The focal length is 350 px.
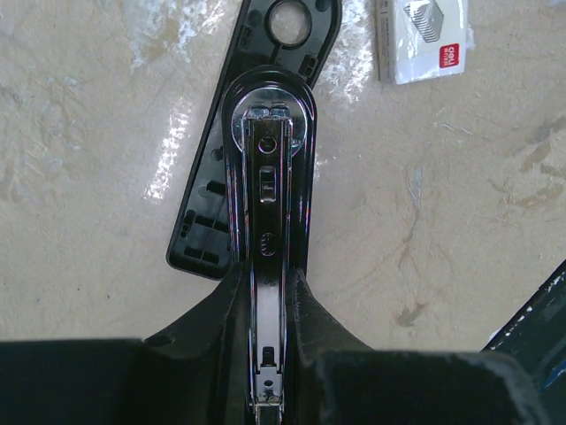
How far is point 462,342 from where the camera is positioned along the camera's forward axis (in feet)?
0.795

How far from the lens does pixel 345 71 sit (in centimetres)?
15.7

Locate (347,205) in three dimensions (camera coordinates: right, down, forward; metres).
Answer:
(0.032, -0.005, 0.188)

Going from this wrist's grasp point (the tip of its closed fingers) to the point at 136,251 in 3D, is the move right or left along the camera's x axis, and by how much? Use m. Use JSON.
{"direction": "left", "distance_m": 0.077}

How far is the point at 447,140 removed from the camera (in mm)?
175

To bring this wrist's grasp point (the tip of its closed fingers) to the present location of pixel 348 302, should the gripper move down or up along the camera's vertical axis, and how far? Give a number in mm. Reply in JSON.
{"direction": "down", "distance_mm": 31}

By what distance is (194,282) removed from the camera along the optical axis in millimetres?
203

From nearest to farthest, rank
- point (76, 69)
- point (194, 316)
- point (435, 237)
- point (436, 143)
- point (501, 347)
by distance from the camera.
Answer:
point (194, 316)
point (76, 69)
point (436, 143)
point (435, 237)
point (501, 347)

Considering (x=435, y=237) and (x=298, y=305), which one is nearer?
(x=298, y=305)

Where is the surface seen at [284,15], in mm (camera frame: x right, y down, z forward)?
(-2, -85, 145)

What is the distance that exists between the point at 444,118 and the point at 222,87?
0.356ft

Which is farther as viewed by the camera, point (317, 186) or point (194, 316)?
point (317, 186)

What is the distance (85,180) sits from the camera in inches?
6.75

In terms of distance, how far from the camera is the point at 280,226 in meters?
0.120

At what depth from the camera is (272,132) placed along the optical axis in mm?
109

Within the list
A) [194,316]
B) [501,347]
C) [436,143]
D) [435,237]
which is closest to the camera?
[194,316]

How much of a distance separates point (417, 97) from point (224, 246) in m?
0.124

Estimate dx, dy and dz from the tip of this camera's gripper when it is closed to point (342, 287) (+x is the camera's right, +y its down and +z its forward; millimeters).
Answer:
(41, 20, 64)

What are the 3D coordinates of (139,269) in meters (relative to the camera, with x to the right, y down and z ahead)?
(-0.086, 0.031, 0.197)

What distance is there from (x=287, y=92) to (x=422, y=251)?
132 mm

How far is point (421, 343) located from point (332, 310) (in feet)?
0.244

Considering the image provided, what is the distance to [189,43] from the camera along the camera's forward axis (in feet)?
0.485

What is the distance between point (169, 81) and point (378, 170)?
4.33 inches

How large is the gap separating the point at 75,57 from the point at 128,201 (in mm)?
69

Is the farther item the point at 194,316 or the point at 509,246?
the point at 509,246

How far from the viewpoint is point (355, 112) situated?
0.166 metres

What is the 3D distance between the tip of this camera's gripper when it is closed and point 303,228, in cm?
2.5
